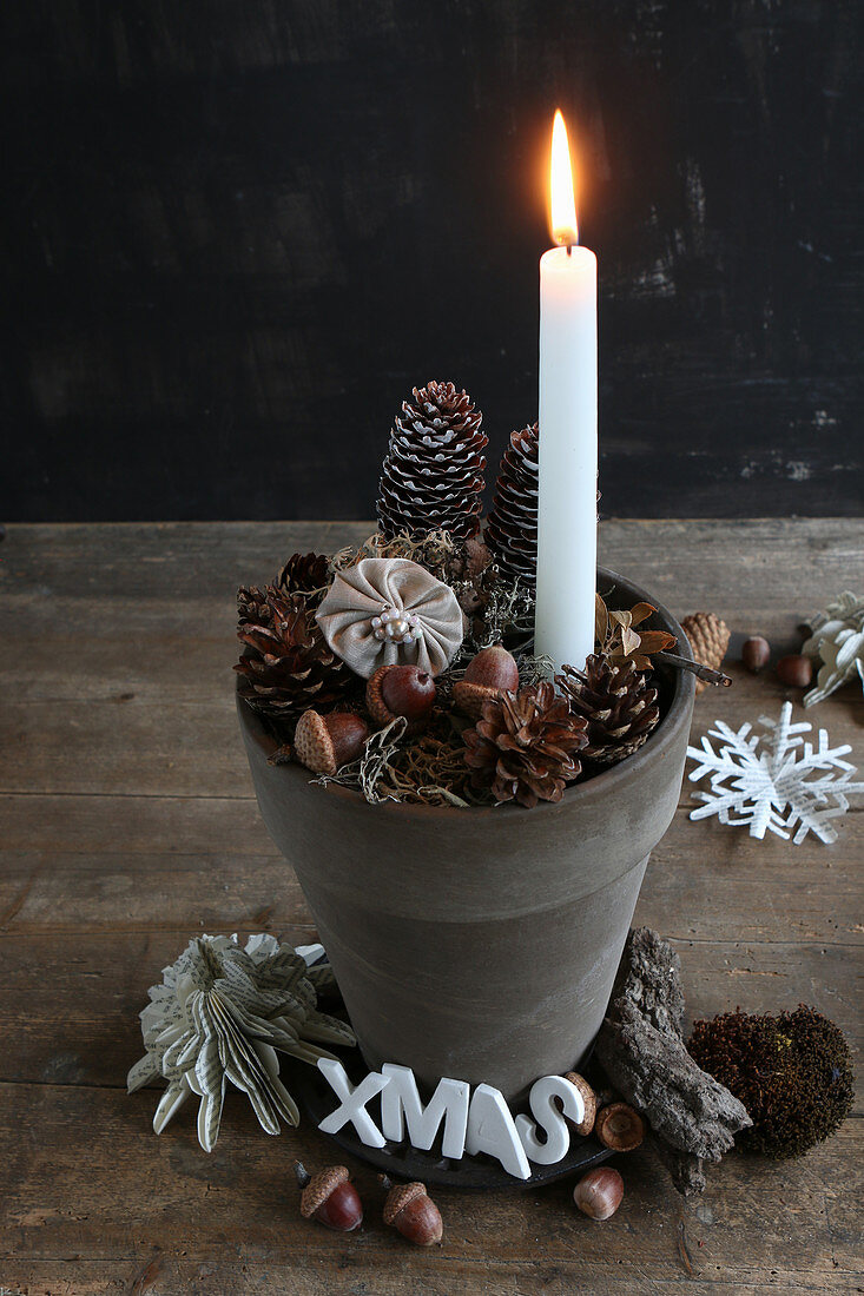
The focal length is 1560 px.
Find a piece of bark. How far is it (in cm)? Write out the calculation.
Position in the image: (663, 1062)
Opposite edges: (627, 940), (701, 1187)
Span in pixels = sqrt((701 - 627)^2 + (1187 - 940)^2) = 258 px
True span: about 10.3 cm
Depth = focal length * true span / span in pixels = 1560 * 10.3 / 258 = 62.3 cm
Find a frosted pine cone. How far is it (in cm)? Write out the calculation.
Position in the image: (434, 465)
Opposite edges: (423, 531), (447, 383)
Span in pixels = sqrt((447 - 423)^2 + (531 - 383)^2) = 150 px
True span: about 6.2 cm
Depth = focal length * true span / span in pixels = 1560 * 6.2 / 150 = 64.5 cm
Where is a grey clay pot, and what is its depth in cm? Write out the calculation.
Position in the image: (479, 904)
Opposite edges: (335, 966), (673, 811)
Span in pixels = sqrt((673 - 335)^2 + (966 - 811)^2) = 372 px
True span: about 13.2 cm
Depth = focal length * true span / span in pixels = 1560 * 13.2 / 372 = 55.4 cm
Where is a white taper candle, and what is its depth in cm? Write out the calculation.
Position in the image: (566, 453)
Opposite edges: (562, 121), (566, 662)
Span in pixels = sqrt((566 - 562)^2 + (662 - 121)^2) = 541 px
True span: about 18.7 cm
Depth = focal length * true span / span in pixels = 1560 * 18.7 / 541 = 53.9 cm
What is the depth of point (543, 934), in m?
0.555
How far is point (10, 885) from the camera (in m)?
0.777
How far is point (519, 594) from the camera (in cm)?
64.1
